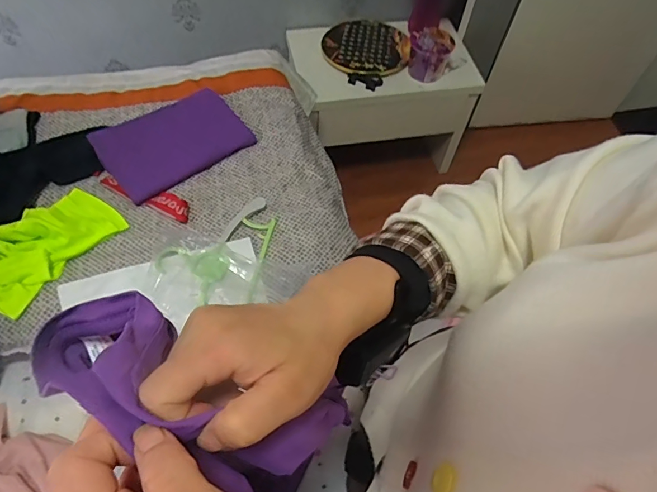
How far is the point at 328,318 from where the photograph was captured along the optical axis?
23.7 cm

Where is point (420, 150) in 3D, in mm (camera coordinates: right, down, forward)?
(354, -366, 1720)

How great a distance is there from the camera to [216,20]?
4.769 ft

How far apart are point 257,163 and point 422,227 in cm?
65.5

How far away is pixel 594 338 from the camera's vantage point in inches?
7.46

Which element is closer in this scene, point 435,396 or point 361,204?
point 435,396

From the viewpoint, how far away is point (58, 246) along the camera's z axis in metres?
0.75

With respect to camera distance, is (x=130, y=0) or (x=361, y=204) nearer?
(x=130, y=0)

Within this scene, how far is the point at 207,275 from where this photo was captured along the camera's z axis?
721 mm

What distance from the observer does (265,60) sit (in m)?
1.07

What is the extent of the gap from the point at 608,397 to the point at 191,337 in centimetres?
17.5

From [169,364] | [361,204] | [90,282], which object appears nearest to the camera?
[169,364]

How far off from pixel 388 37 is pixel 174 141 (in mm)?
955

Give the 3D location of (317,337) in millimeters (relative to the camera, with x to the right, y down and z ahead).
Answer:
(-5, 47, 226)

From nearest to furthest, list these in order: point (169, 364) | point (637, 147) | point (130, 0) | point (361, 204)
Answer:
point (169, 364) → point (637, 147) → point (130, 0) → point (361, 204)

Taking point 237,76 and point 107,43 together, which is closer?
point 237,76

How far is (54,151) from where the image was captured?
2.911 ft

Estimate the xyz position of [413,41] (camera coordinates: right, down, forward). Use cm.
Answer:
(26.0, -62.7, 138.1)

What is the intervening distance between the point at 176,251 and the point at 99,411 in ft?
1.94

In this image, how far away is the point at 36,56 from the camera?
1.46 m

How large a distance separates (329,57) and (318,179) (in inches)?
28.09

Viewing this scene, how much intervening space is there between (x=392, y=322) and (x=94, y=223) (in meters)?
0.68

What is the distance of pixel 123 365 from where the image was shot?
19.9cm
